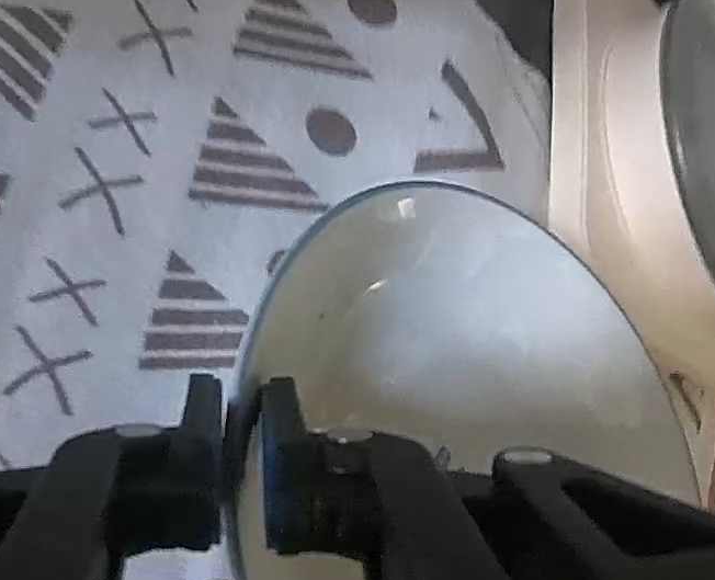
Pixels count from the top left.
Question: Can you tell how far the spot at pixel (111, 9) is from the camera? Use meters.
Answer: Roughly 0.195 m

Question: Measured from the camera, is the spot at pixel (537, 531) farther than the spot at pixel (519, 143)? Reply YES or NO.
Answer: NO

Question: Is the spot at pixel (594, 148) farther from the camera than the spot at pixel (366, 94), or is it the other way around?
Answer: The spot at pixel (594, 148)

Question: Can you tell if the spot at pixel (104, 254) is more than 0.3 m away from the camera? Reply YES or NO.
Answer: NO

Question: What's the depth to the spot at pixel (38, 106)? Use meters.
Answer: Roughly 0.179 m

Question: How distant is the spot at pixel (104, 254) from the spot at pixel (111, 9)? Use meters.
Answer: Roughly 0.064 m

